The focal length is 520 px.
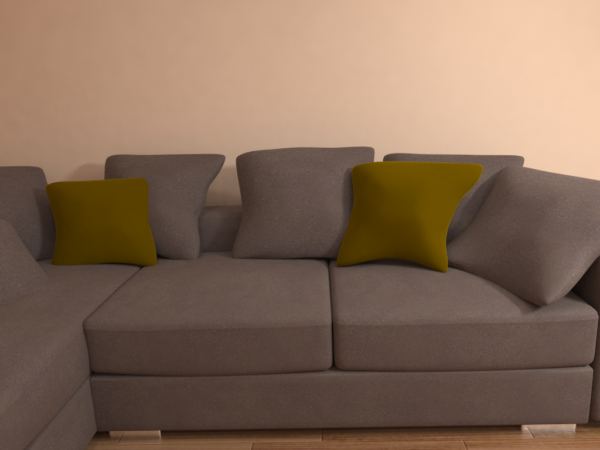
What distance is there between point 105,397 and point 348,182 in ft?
5.03

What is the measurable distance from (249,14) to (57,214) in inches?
63.2

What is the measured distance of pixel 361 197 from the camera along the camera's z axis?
2583 mm

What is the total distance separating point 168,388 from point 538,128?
8.63 feet

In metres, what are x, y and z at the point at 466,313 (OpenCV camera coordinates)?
(0.64, 0.34, 2.01)

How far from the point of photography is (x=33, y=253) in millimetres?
2825

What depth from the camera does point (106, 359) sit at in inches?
82.2

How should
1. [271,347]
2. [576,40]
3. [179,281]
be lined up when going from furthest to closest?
1. [576,40]
2. [179,281]
3. [271,347]

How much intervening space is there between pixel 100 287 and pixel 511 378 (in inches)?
71.8

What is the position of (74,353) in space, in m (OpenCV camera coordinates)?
(-0.86, 0.49, 1.98)

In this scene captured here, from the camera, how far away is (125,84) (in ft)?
10.7

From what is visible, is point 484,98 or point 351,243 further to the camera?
point 484,98

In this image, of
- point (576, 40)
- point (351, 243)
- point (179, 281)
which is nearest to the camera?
point (179, 281)

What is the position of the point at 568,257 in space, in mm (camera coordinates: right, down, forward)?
(1024, 124, 1984)

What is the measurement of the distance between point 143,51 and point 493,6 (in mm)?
2123

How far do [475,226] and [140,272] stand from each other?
1662 mm

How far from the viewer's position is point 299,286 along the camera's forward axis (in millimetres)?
2304

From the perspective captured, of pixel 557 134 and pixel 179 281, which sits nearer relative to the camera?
pixel 179 281

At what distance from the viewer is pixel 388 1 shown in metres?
3.09

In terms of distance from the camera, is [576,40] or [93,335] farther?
[576,40]

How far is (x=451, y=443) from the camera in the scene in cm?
209

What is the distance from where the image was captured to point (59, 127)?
3.33m

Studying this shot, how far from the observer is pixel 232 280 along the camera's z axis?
2.35m
